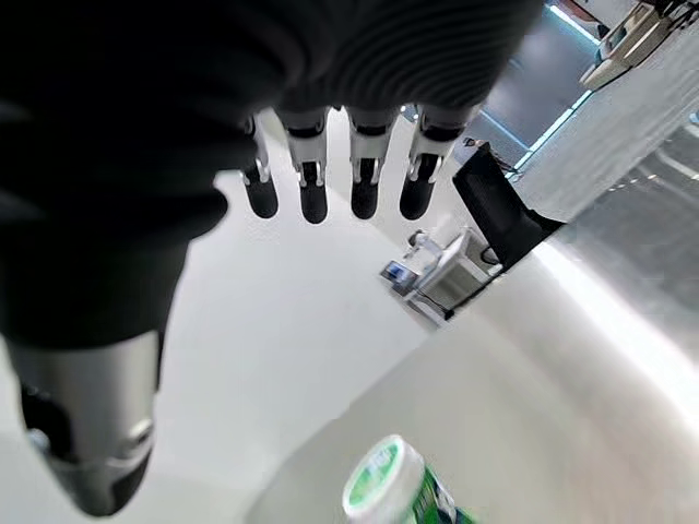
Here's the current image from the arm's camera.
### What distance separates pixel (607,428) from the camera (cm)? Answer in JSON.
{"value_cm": 25.5}

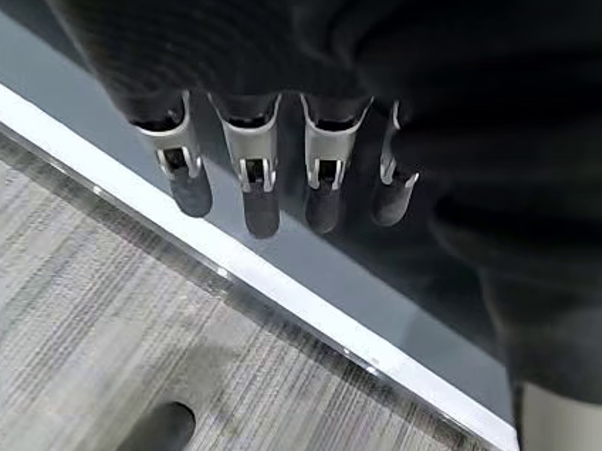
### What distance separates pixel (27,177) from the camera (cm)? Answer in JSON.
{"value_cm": 53.9}

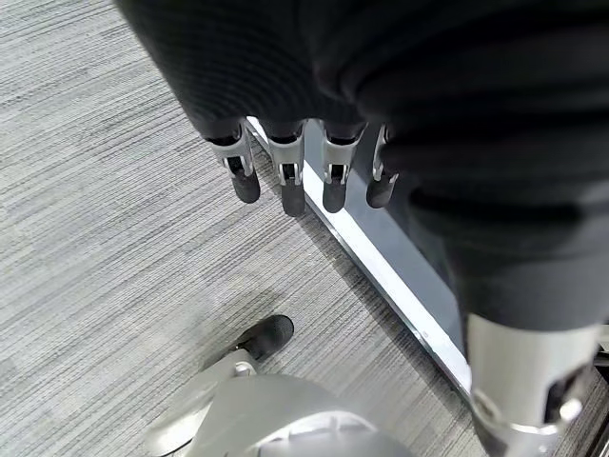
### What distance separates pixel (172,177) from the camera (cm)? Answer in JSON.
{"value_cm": 55.0}

